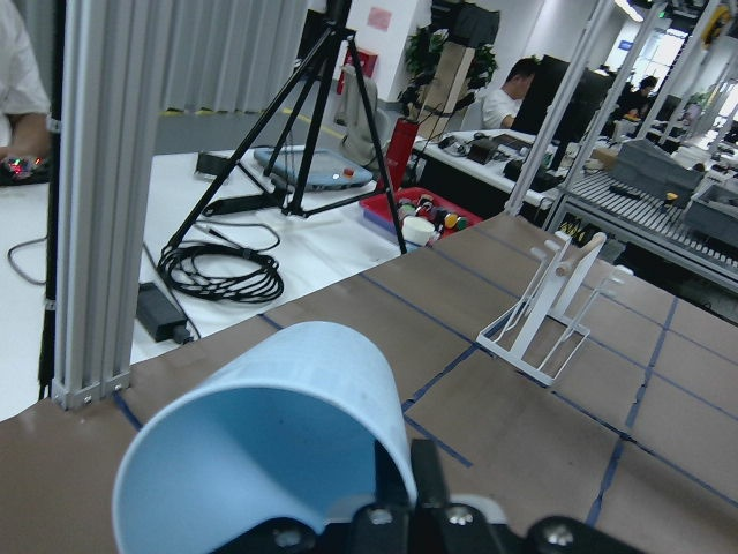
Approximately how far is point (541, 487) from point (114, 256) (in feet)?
1.685

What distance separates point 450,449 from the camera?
625 millimetres

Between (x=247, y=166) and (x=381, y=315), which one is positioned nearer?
(x=381, y=315)

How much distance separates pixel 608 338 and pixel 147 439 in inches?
39.30

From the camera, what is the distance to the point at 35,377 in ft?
2.069

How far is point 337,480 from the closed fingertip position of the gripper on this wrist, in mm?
42

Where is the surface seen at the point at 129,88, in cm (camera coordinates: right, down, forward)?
(-17.8, -14.0, 39.2)

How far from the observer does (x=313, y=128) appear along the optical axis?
1085 millimetres

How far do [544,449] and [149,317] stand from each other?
22.02 inches

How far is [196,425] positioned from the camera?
166 mm

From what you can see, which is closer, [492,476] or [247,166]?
[492,476]

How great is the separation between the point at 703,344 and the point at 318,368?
119.6 centimetres

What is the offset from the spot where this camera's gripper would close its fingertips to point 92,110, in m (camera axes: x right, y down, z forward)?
(-0.210, -0.177, 0.219)

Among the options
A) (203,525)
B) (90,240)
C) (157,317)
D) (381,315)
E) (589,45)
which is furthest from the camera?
(589,45)

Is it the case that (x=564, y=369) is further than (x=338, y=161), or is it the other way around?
(x=338, y=161)

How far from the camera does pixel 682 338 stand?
43.38 inches

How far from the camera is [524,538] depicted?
0.113 metres

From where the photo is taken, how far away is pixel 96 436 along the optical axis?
496mm

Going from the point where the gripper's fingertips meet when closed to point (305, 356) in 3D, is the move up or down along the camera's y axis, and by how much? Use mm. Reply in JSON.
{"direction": "up", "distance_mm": 36}

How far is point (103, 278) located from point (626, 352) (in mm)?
878

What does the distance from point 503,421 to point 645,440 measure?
8.83 inches

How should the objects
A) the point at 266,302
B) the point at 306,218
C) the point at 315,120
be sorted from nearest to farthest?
the point at 266,302 → the point at 315,120 → the point at 306,218

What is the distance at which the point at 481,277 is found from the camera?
3.520ft

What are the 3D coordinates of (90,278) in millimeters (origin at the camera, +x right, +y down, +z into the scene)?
(-238, -1, 453)

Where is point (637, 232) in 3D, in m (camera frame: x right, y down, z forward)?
(0.903, -0.160, 1.822)

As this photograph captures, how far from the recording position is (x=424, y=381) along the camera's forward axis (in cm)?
72.3

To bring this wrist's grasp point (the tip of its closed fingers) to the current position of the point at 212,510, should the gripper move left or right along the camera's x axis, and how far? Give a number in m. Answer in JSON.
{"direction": "left", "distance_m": 0.061}
